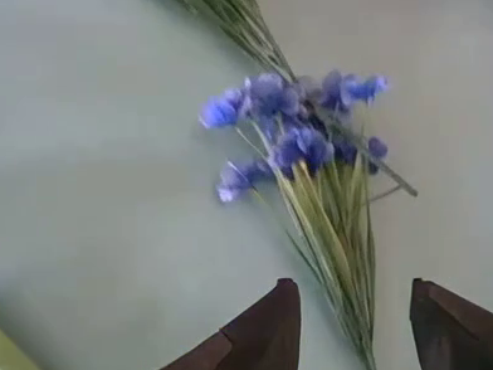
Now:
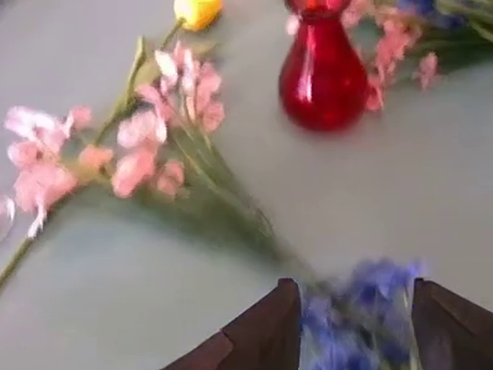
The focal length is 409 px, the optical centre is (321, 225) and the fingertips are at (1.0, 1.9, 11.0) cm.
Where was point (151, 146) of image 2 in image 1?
out of view
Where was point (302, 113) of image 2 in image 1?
out of view
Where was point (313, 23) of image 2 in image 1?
out of view
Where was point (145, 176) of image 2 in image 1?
out of view
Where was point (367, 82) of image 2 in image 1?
out of view
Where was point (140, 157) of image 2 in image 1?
out of view
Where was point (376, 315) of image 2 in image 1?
[335, 118]
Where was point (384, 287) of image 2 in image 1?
[346, 95]
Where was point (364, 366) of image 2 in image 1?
[319, 153]
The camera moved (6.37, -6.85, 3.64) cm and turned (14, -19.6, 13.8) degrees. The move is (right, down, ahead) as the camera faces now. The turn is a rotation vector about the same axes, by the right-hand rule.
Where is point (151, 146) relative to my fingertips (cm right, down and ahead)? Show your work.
Match in image 1: out of view, so can't triangulate
Depth ≈ 30.3 cm
Right of the camera = (x − centre x) × depth / focal length = (151 − 321) × 30.3 / 409 = -12.6 cm
Down from the camera = (y − centre y) × depth / focal length = (146 − 225) × 30.3 / 409 = -5.9 cm
From the fingertips = (right, down, depth) − fingertips = (-12.6, -5.9, 30.3) − (1.0, 1.9, 11.0) = (-13.6, -7.8, 19.3) cm
Between the fingers? no
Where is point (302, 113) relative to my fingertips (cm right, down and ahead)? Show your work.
Match in image 1: out of view, so can't triangulate
Depth ≈ 29.8 cm
Right of the camera = (x − centre x) × depth / focal length = (302 − 321) × 29.8 / 409 = -1.4 cm
Down from the camera = (y − centre y) × depth / focal length = (113 − 225) × 29.8 / 409 = -8.2 cm
From the fingertips = (right, down, depth) − fingertips = (-1.4, -8.2, 29.8) − (1.0, 1.9, 11.0) = (-2.4, -10.1, 18.8) cm
Between the fingers? no
